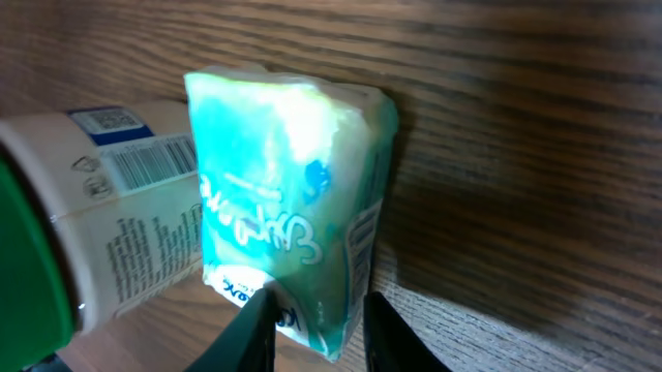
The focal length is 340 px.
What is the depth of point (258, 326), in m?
0.070
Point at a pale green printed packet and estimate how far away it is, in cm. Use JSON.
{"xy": [293, 130], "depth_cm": 7.4}
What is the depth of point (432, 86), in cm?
8.2
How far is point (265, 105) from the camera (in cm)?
7.6
